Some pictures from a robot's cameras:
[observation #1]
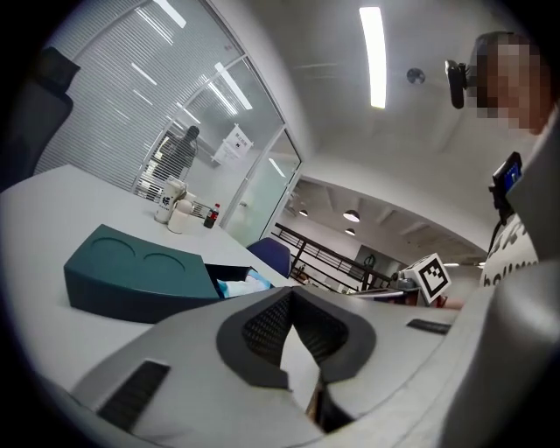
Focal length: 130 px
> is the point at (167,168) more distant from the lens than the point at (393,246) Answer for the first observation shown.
no
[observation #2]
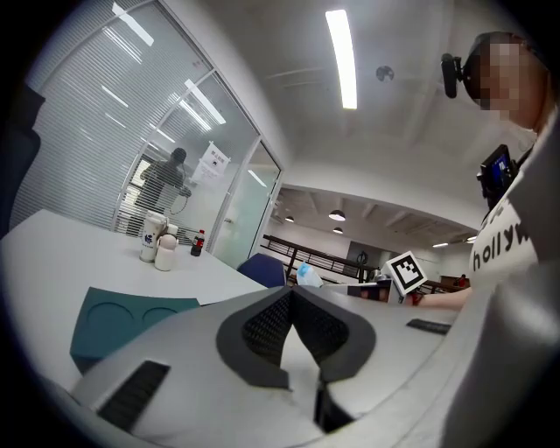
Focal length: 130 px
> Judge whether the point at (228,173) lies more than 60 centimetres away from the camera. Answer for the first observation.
yes
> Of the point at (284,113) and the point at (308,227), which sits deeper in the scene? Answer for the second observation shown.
the point at (308,227)
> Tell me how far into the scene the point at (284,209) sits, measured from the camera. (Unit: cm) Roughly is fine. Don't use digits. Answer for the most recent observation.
five hundred nineteen centimetres
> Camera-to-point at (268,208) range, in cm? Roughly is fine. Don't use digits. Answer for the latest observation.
two hundred fifty-five centimetres
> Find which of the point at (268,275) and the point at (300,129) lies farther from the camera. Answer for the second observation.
the point at (300,129)
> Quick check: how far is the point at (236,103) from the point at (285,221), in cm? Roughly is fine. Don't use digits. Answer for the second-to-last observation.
four hundred fourteen centimetres
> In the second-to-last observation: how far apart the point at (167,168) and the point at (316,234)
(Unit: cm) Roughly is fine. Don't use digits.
four hundred forty-nine centimetres
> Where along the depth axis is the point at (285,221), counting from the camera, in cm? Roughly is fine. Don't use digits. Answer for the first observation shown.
four hundred ninety-nine centimetres
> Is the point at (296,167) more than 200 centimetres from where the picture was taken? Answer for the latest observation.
yes
